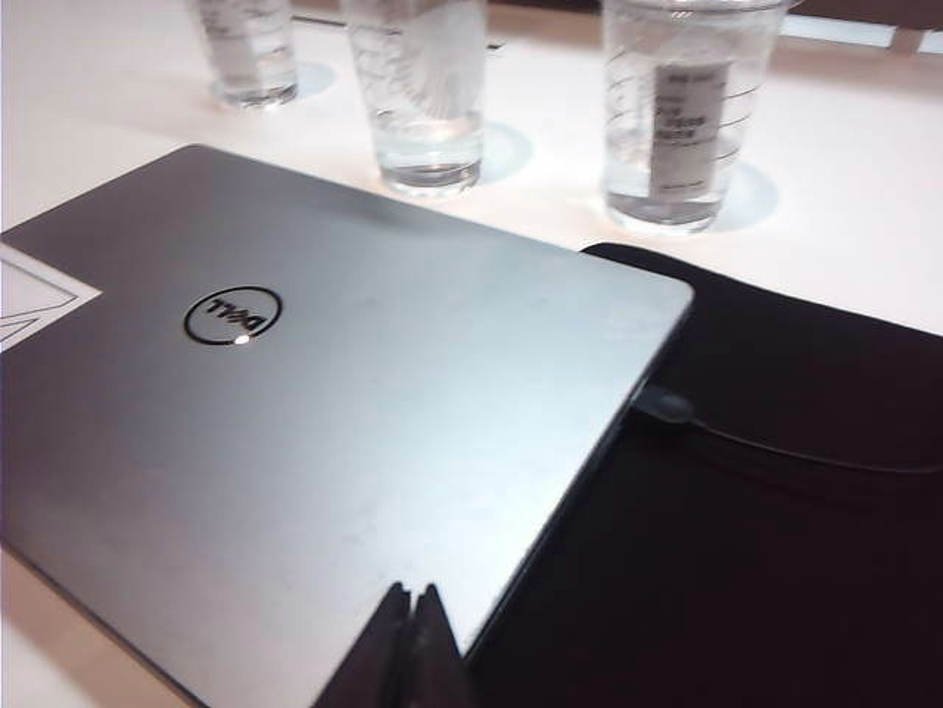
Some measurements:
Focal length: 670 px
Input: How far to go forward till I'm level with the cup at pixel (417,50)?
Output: Around 12.3 in to go.
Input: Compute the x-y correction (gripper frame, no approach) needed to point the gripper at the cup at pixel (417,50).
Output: You'd move 1.2 in to the left and 1.3 in up.
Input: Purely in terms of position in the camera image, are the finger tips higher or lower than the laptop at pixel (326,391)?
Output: In the camera image, the finger tips appear lower than the laptop at pixel (326,391).
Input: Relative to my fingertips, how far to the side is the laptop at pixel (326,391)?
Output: 2.0 in to the left.
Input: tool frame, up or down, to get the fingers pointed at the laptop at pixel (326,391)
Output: Go down.
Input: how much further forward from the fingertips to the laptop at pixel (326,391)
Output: The laptop at pixel (326,391) is 5.5 in ahead.
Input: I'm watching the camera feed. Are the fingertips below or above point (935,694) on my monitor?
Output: In the image, the fingertips are above point (935,694).
